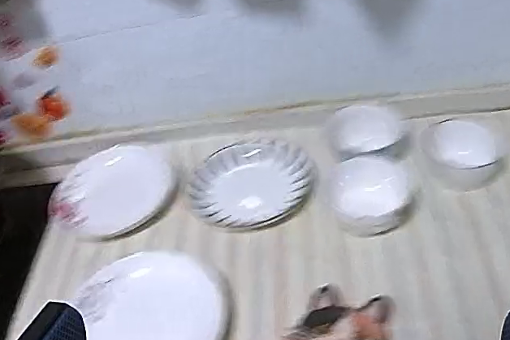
Would a gripper entering from the right border of the photo reach the white bowl at (370, 195) sooner than one entering from the left border?
Answer: Yes
A person stands in front of the camera, facing it. Which of their hands, left or right, is farther from the white plate at (154, 312)?
Answer: Left
